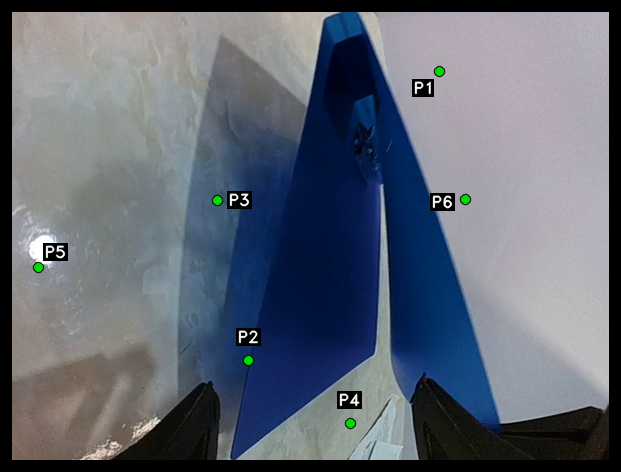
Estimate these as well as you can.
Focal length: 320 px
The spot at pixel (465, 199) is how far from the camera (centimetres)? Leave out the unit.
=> 54.9
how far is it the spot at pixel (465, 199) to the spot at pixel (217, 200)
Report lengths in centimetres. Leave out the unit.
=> 51.1
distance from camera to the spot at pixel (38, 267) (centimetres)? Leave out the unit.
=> 8.5
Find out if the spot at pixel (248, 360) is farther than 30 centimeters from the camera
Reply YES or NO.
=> NO
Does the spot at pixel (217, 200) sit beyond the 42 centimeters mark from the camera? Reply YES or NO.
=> NO
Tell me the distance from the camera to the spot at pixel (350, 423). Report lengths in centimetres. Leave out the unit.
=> 33.1
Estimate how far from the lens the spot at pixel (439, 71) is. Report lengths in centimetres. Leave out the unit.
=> 53.3
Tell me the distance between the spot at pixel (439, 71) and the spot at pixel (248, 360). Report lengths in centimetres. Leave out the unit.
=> 60.2
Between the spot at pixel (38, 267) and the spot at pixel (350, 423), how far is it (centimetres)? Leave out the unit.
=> 35.5
